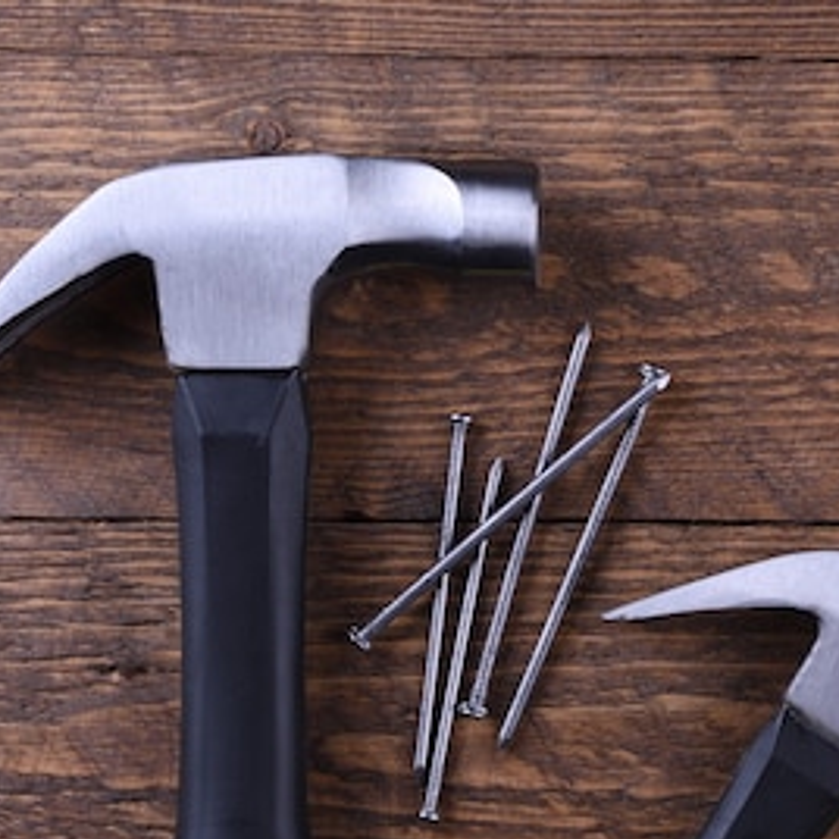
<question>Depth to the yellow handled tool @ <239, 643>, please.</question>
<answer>about 622 millimetres</answer>
